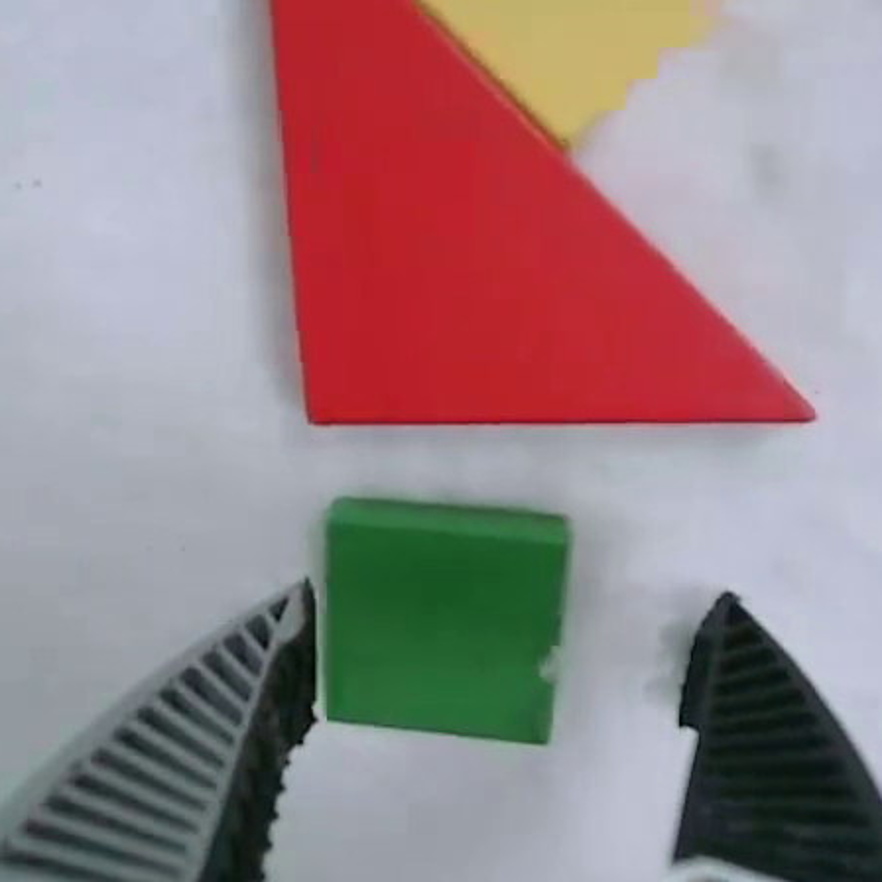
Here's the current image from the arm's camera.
> On screen, relative to the yellow triangle at (x=571, y=44), is the green square at (x=443, y=619) up or down?
a: up b: down
b
> Determine whether the red triangle at (x=473, y=260) is down or up from the green square at (x=443, y=619) in the image.
a: up b: down
a
> Is the green square at (x=443, y=619) thinner than 8 centimetres in width?
a: Yes b: No
a
